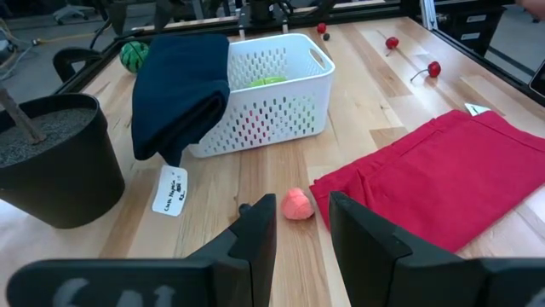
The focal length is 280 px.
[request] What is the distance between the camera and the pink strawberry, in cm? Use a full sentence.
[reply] The pink strawberry is at a depth of 25.5 cm.
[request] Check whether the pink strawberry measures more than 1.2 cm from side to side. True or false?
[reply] True.
